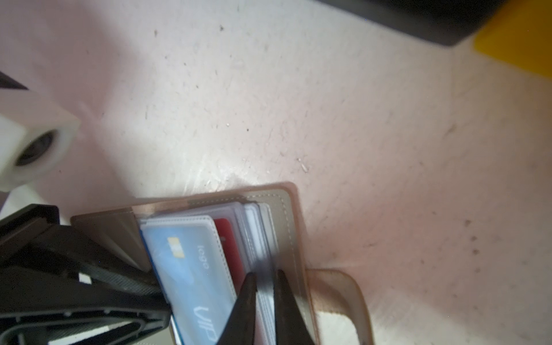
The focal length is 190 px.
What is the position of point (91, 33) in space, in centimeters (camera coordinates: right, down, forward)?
(-9.1, -6.8, 10.1)

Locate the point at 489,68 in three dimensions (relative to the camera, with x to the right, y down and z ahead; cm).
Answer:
(7.0, -3.0, 6.0)

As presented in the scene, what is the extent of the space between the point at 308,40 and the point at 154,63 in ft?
0.24

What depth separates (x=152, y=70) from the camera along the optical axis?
0.09 m

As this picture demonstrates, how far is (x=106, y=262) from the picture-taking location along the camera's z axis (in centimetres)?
11.4

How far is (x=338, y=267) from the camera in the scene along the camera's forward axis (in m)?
0.09

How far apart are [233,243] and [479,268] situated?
0.10m

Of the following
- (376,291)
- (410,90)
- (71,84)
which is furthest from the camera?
(71,84)

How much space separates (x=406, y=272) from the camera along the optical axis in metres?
0.08

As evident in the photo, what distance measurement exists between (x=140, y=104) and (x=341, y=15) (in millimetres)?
100

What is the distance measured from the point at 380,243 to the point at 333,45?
77 mm

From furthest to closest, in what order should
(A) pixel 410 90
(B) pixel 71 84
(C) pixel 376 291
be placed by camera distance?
(B) pixel 71 84
(C) pixel 376 291
(A) pixel 410 90

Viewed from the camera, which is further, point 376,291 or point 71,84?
point 71,84

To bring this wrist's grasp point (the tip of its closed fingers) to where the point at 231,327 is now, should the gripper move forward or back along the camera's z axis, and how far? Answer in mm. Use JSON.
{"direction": "back", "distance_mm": 32}

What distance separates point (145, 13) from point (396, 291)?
0.537 ft

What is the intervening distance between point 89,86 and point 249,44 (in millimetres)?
98

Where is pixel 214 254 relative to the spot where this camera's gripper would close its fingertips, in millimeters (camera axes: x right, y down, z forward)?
(-25, -12, 2)

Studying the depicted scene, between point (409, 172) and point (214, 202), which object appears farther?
point (214, 202)

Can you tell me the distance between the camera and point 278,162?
0.09m

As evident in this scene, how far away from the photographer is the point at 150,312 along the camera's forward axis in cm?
10.8

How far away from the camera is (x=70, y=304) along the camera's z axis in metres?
0.09

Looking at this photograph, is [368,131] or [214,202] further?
[214,202]

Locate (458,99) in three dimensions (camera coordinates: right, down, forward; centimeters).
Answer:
(6.4, -2.3, 6.4)

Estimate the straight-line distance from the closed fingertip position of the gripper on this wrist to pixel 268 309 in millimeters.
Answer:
19

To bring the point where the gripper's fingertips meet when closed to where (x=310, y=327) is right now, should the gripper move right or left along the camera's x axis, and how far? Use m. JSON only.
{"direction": "right", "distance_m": 0.024}

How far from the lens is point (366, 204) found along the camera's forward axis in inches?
3.17

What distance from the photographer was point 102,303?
0.320 ft
